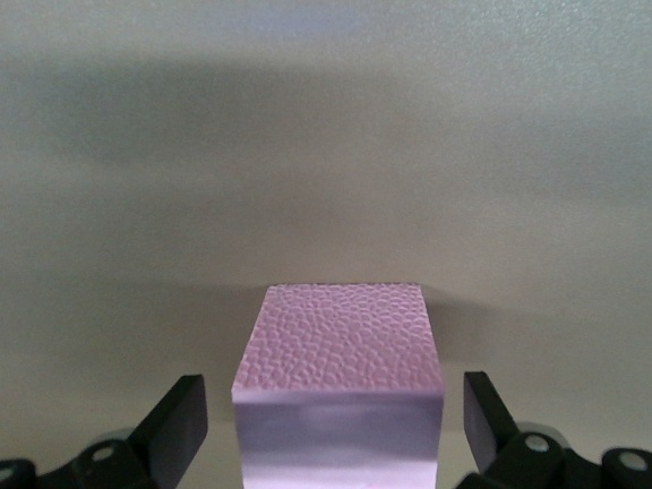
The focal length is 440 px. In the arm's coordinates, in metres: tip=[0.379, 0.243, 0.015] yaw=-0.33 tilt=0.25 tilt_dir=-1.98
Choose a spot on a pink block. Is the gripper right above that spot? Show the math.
Pink block: at (337, 387)
Going straight down, the gripper lands at: (336, 378)
Gap right in the picture ≈ 0.004 m
Gap up in the picture ≈ 0.031 m (measured in the arm's xy plane; from this camera angle, the point appears below the landing spot)
Picture right, in the arm's axes = (cos(yaw), sin(yaw)) = (cos(-0.33), sin(-0.33)) = (0.946, -0.324)
Picture up, in the arm's axes = (-sin(yaw), cos(yaw)) = (0.324, 0.946)
Move = gap right * picture right + gap up * picture up = 0.004 * (0.946, -0.324) + 0.031 * (0.324, 0.946) = (0.014, 0.028) m
Goal = tip + move = (0.379, 0.243) + (0.014, 0.028) = (0.393, 0.271) m
Length of the move = sqrt(0.014^2 + 0.028^2) = 0.031 m
Lined up (within 0.02 m)? 0.031 >= 0.02, so no
